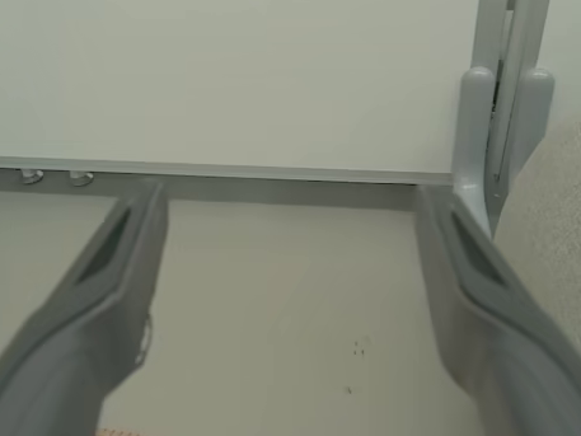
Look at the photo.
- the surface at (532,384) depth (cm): 8
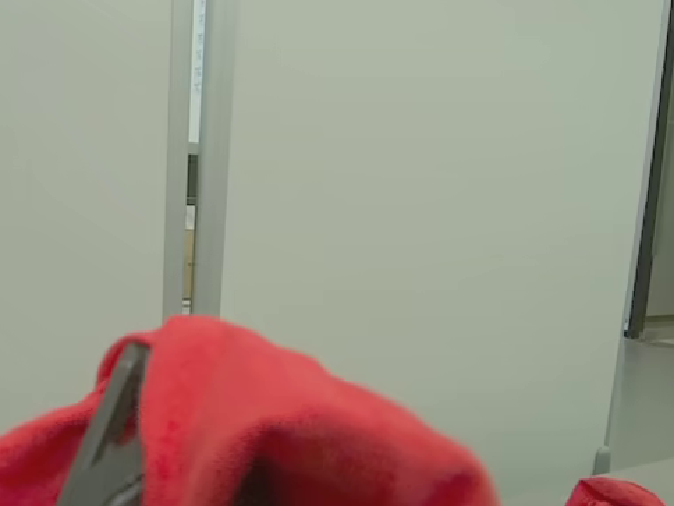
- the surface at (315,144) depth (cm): 96
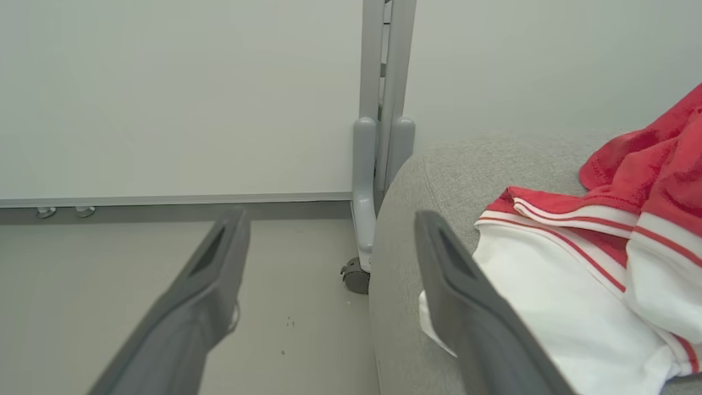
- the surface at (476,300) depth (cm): 8
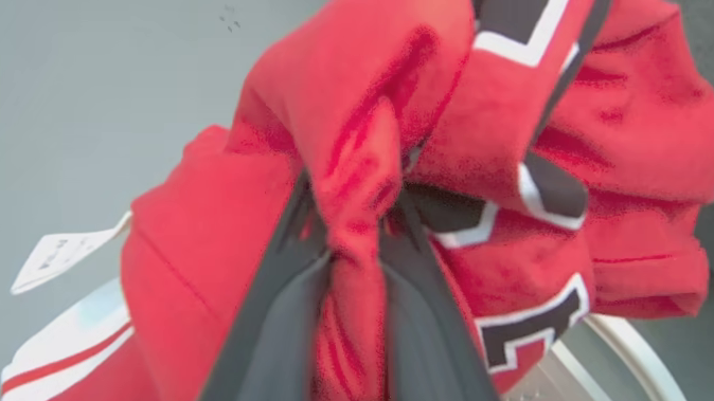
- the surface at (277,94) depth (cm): 10
